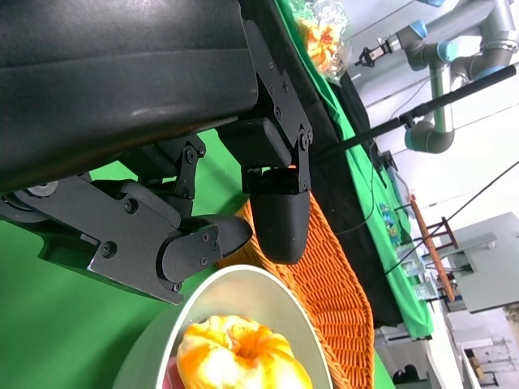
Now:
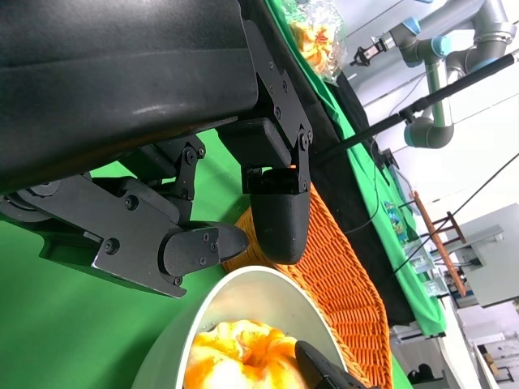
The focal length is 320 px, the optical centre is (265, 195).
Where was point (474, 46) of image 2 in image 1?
[480, 53]
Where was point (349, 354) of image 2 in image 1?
[331, 354]
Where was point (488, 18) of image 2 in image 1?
[496, 25]
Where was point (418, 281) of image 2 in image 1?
[408, 284]
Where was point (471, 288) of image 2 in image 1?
[460, 293]
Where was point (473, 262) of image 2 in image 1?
[464, 268]
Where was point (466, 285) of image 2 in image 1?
[457, 290]
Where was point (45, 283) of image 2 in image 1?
[37, 273]
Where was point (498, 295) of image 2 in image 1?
[487, 301]
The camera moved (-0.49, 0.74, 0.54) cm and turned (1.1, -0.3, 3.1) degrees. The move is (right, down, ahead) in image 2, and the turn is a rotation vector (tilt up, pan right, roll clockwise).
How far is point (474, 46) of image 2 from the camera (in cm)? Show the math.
In image 1: (480, 53)
Lens distortion: small
With the camera's turn undone = (480, 53) rotated by (-1.1, 0.3, -3.1) degrees = (473, 48)
Shift in y = 48 − 46 = 2 px, too small to triangulate
Estimated depth ≈ 132.8 cm
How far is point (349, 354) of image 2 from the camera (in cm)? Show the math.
In image 1: (331, 354)
Lens distortion: small
With the camera's turn undone = (331, 354) rotated by (-1.1, 0.3, -3.1) degrees = (342, 358)
Shift in x = 342 − 349 = -7 px, too small to triangulate
Estimated depth ≈ 32.9 cm
